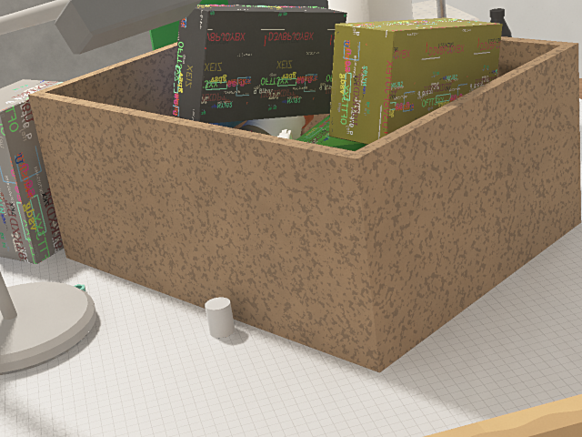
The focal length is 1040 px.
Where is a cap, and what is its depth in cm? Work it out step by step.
Position in the image: (219, 317)
Edge pixels: (216, 297), (223, 337)
Size in the image = sqrt((223 - 216)**2 + (337 - 297)**2) = 41 px
Real size ~ 3.3 cm
Distance from the camera = focal length * real size / size in the image = 1040 * 3.3 / 41 = 83.7 cm
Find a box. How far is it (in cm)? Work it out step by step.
Position in the image: (254, 62)
Edge pixels: (258, 119), (260, 6)
Size in the image = sqrt((260 - 258)**2 + (119 - 6)**2) = 113 px
Real size ~ 9.7 cm
Distance from the camera = focal length * real size / size in the image = 1040 * 9.7 / 113 = 89.3 cm
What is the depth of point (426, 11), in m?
2.617
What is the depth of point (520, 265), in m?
0.892
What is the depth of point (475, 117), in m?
0.797
